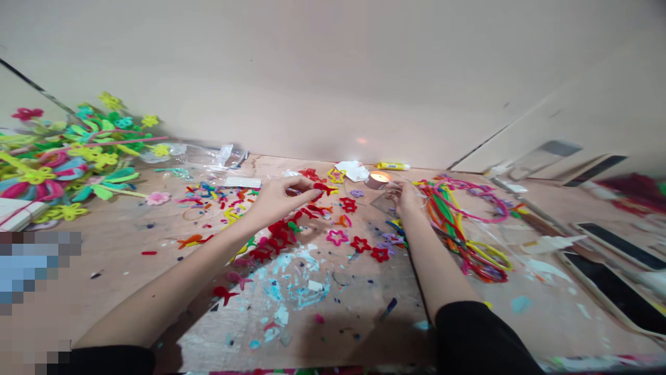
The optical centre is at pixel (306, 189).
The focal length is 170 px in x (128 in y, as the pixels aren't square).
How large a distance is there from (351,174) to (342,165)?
5.5 centimetres

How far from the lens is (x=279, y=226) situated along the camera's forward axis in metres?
0.35

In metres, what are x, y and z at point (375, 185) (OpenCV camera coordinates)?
(0.203, -0.015, 0.489)

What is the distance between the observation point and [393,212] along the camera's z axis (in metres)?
0.43

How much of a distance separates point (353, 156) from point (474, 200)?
16.65 inches

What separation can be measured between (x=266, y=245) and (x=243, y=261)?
0.05 metres

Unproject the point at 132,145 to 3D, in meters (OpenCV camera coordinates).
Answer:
(-0.469, -0.157, 0.447)

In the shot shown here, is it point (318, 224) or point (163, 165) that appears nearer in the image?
point (318, 224)

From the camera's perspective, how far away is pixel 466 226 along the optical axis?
1.351 feet

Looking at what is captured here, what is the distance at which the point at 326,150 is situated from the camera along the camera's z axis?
0.58 m

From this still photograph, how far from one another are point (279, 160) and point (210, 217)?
1.031 feet

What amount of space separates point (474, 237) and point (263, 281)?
0.48 m

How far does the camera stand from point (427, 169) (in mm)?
625

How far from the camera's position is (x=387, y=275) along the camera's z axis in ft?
0.99

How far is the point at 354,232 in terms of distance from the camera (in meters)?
0.37

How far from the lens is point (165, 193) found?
378 mm

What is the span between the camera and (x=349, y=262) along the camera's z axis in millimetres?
313

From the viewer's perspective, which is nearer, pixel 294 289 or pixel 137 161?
pixel 294 289

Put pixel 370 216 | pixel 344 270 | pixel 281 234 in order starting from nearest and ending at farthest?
pixel 344 270 < pixel 281 234 < pixel 370 216

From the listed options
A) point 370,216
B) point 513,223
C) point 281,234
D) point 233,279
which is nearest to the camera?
point 233,279

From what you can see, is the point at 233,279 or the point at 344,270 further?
the point at 344,270

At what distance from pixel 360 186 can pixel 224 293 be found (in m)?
0.44

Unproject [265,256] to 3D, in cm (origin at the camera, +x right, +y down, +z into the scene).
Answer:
(-7.4, 15.9, 29.9)
